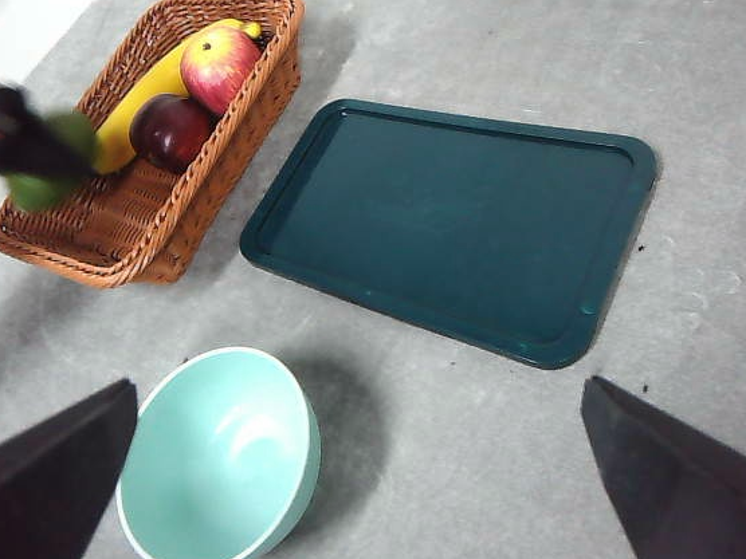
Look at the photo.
what sideways move puts the gripper in line with the dark green tray @ (456, 225)? In millimeters, please. Use signs: + is right.
+65
how far is the dark green tray @ (456, 225) in front of gripper along the direction its pointing
In millimeters, please.
281
How much does the wrist need to advance for the fingertips to be even with the avocado @ (38, 192)? In millimeters, please.
322
I need to center on the avocado @ (38, 192). Shift left or right?
left
